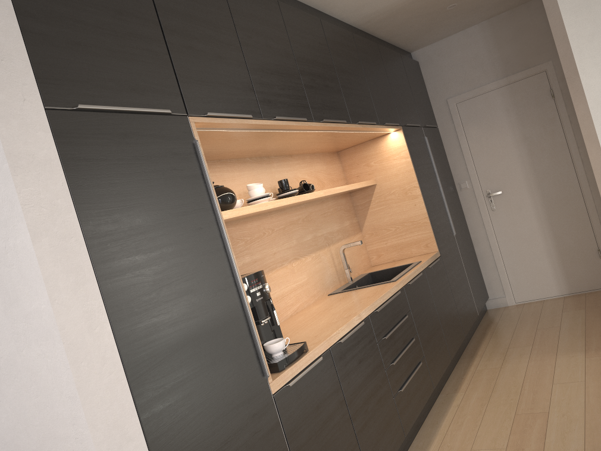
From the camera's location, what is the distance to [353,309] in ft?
9.59

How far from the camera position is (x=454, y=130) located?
5224 millimetres

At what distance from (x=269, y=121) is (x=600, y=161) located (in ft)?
7.22

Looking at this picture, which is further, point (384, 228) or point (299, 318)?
point (384, 228)

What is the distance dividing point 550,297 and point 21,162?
4897mm

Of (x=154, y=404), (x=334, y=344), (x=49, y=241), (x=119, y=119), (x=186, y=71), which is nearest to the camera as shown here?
(x=49, y=241)

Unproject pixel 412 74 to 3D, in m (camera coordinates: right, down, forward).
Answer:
(1.05, -1.42, 4.96)

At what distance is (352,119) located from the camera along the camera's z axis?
3.37m

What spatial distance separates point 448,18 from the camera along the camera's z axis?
4517 millimetres

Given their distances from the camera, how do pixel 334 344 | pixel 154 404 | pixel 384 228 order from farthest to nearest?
pixel 384 228 > pixel 334 344 > pixel 154 404

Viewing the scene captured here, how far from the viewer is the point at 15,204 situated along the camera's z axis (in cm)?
132

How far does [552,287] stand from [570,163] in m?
1.18

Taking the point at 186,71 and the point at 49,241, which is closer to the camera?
the point at 49,241

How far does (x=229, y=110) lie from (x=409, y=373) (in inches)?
74.3

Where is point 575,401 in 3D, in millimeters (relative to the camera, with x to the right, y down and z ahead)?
(1527, 978, 2936)

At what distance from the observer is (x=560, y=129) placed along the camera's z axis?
4784 mm

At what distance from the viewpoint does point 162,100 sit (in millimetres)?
1867

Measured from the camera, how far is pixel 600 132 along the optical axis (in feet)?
10.8

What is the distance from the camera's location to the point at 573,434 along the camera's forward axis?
8.58 ft

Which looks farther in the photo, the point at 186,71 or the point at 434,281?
the point at 434,281

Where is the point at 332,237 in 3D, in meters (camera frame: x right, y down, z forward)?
(0.24, 0.09, 4.03)

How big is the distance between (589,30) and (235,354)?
9.94ft

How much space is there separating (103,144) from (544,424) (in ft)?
8.46
